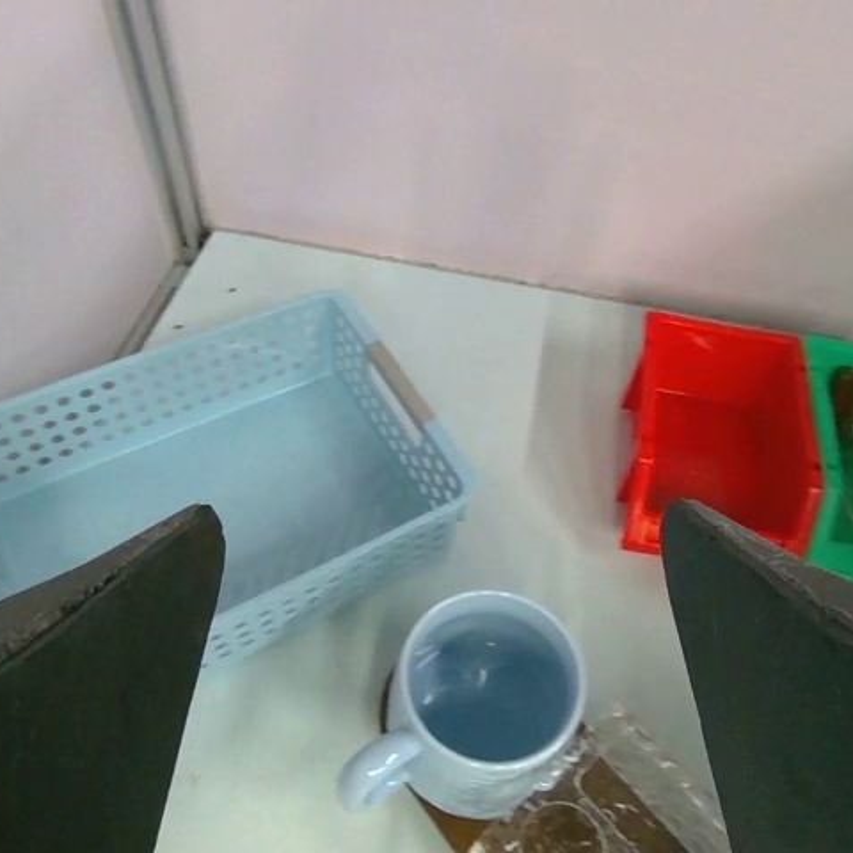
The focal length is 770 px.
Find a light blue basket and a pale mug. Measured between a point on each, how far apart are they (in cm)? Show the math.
Light blue basket: pixel (267, 422), depth ≈ 59.3 cm
Pale mug: pixel (487, 685), depth ≈ 45.0 cm
Difference in the image plane ≈ 22.6 cm
Depth difference = 59.3 − 45.0 = 14.3 cm
Distance = √(difference in the image plane² + depth difference²) = √(22.6² + 14.3²) = 26.7 cm
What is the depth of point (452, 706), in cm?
44.5
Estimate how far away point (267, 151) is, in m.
0.671
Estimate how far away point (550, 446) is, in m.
0.600
